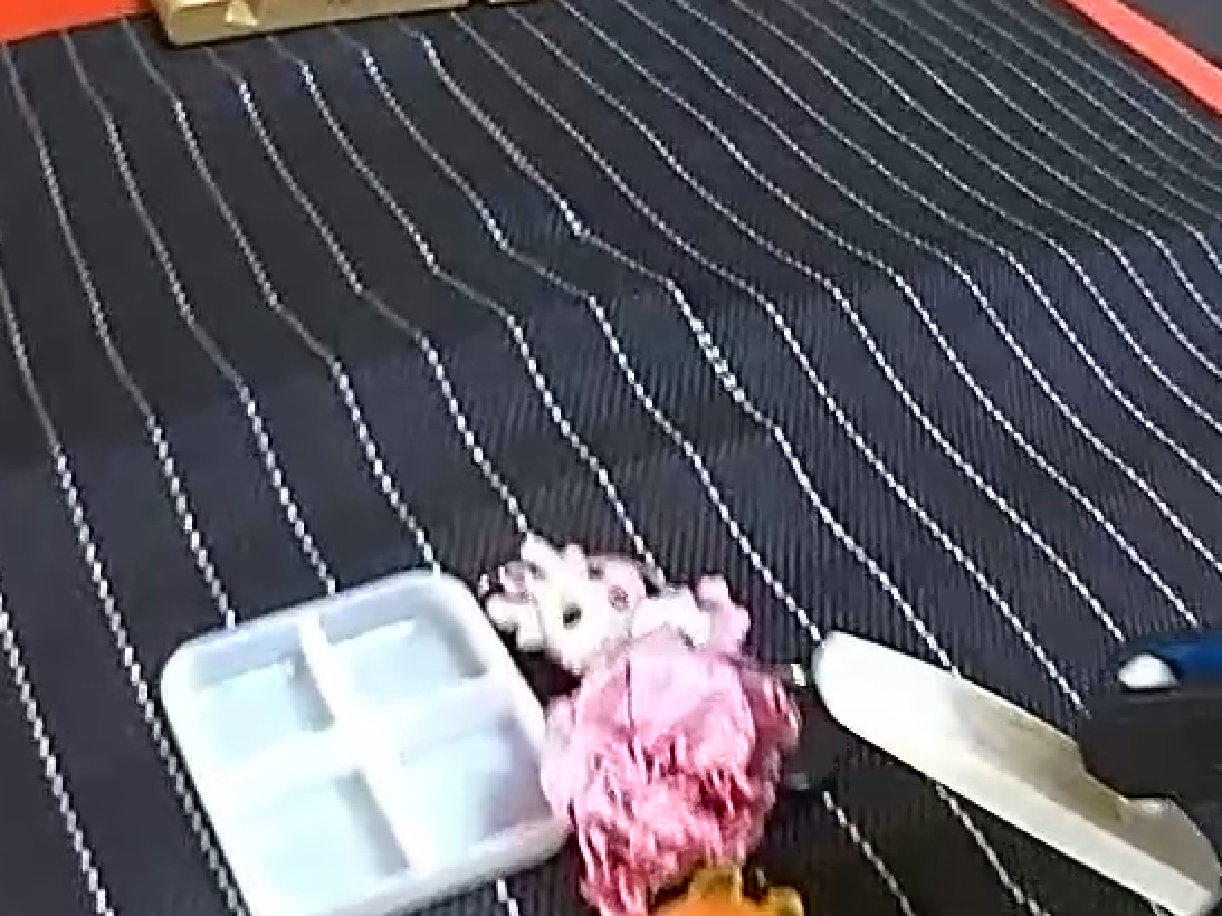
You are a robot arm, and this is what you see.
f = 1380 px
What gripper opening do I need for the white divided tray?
Approximately 57 millimeters

